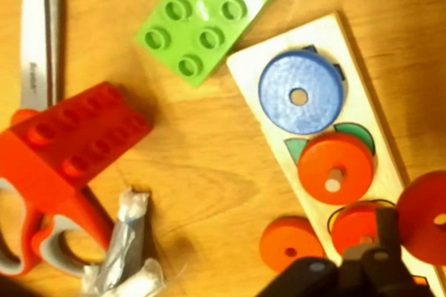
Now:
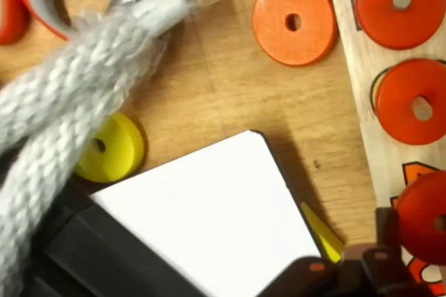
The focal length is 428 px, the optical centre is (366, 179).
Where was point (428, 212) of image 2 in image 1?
moved
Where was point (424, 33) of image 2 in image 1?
hidden
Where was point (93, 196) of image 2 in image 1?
out of view
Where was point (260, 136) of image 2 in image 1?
out of view
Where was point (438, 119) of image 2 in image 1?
out of view
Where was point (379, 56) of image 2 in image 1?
hidden
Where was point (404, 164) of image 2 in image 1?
out of view
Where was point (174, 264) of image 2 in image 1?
out of view
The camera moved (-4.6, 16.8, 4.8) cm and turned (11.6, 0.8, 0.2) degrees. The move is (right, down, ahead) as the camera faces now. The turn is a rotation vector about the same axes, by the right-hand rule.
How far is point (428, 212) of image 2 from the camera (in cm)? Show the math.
In image 1: it moved, so can't triangulate
Depth ~ 15.4 cm
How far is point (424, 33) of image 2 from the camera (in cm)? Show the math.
In image 1: hidden, so can't triangulate
Depth ~ 18.2 cm
